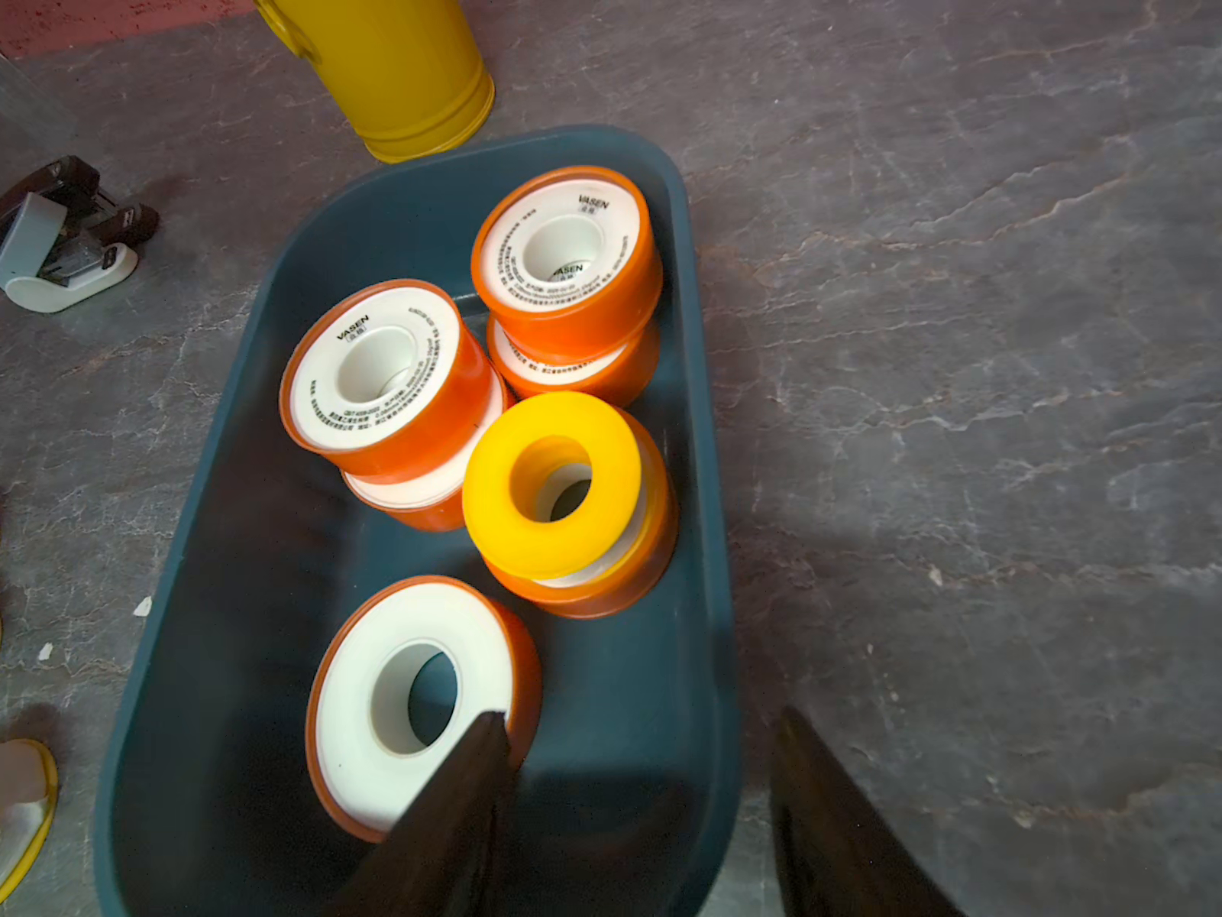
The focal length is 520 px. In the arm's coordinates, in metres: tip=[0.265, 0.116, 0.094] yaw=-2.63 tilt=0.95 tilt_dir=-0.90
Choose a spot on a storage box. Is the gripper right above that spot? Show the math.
Storage box: pixel (225, 517)
Where the gripper would land: (684, 738)
Error right in the picture ≈ -0.140 m
Error up in the picture ≈ 0.058 m
Picture right, in the arm's axes = (cos(yaw), sin(yaw)) = (cos(-2.63), sin(-2.63)) = (-0.872, -0.490)
Picture up, in the arm's axes = (-sin(yaw), cos(yaw)) = (0.490, -0.872)
Move = error right × picture right + error up × picture up = -0.140 × (-0.872, -0.490) + 0.058 × (0.490, -0.872) = (0.151, 0.018) m
New position = tip + move = (0.265, 0.116) + (0.151, 0.018) = (0.416, 0.134) m
Length of the move = √(0.151² + 0.018²) = 0.152 m
Lined up (within 0.02 m)? 0.152 ≥ 0.02, so no
